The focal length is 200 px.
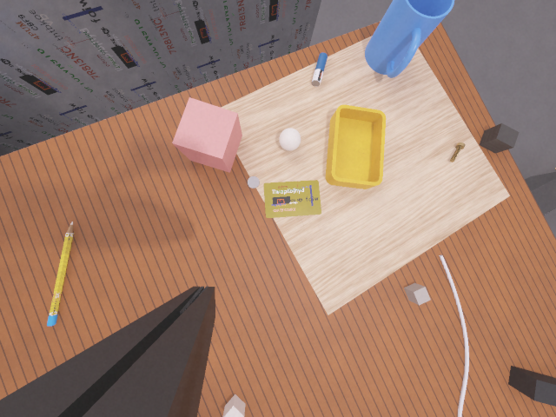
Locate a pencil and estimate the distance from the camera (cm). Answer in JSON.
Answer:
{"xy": [61, 277], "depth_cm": 26.5}

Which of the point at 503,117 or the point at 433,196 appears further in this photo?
the point at 503,117

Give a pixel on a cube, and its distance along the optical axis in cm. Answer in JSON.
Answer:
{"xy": [234, 407], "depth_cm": 25.7}

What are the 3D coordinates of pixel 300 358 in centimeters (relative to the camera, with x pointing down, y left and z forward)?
(21.5, -3.2, 28.7)

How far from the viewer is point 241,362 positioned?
11.03 inches

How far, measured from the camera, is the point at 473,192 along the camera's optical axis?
334mm

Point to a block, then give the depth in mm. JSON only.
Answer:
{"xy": [208, 135], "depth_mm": 243}

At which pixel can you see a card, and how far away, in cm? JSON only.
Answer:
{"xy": [292, 199], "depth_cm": 30.7}

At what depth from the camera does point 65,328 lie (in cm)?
26.6

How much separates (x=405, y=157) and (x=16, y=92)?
0.904m

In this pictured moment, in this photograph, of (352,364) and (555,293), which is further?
(555,293)

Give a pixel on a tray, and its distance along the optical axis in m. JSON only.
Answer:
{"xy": [355, 148], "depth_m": 0.321}

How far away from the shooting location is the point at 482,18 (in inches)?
58.27

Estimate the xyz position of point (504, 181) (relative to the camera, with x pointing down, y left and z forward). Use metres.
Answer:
(-0.047, -0.386, 0.342)

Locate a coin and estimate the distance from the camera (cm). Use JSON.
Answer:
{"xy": [253, 182], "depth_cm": 30.3}

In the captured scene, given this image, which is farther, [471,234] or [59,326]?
[471,234]

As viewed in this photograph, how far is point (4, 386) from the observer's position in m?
0.254

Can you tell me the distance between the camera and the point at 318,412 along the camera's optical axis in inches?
11.12

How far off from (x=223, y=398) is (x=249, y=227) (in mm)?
235

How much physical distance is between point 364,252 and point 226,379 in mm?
267

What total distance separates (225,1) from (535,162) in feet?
7.035

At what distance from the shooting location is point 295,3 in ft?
1.954

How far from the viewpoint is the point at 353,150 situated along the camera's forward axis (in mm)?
320
